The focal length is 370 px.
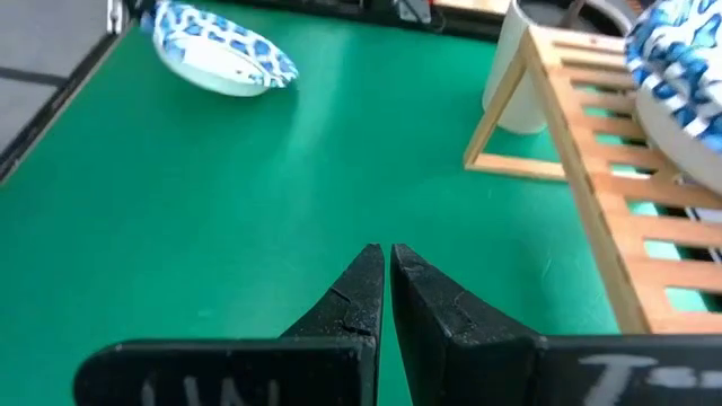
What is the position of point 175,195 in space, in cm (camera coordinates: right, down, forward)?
(-18.1, -0.8, 36.1)

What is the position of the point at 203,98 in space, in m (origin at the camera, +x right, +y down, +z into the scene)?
(-0.190, -0.129, 0.449)

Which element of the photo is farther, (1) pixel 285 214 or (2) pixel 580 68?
(1) pixel 285 214

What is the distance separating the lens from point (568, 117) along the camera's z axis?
244mm

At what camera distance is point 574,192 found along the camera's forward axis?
8.76 inches

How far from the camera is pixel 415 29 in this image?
23.89 inches

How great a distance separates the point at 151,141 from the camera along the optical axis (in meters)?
0.398

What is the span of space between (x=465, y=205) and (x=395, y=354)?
0.182 m

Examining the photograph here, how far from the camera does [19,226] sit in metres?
0.322

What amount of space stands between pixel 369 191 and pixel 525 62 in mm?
189

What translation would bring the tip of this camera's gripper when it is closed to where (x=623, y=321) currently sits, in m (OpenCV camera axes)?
(0.115, 0.038, 0.063)

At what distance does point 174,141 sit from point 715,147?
44.2 cm

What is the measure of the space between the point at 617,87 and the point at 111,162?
0.466 m

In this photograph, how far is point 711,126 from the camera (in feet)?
0.588

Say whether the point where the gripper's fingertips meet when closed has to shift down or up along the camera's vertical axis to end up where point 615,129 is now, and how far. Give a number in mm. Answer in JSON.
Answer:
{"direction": "up", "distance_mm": 69}

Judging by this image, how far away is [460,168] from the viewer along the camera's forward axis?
1.420 feet

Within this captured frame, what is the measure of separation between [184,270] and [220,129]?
0.585 feet

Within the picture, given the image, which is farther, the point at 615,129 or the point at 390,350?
the point at 390,350

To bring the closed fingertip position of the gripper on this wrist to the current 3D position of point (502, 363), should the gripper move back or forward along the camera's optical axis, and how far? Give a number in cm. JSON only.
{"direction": "back", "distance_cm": 6.9}

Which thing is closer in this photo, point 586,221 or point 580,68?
point 586,221

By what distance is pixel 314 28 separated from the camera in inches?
22.49

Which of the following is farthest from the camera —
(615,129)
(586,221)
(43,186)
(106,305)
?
(43,186)

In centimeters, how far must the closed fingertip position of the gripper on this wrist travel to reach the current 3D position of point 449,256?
26.1

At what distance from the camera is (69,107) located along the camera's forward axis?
41.3 centimetres

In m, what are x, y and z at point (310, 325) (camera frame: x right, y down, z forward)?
(-0.008, 0.021, 0.062)

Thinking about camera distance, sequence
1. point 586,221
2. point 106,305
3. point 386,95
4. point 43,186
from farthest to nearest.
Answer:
point 386,95
point 43,186
point 106,305
point 586,221
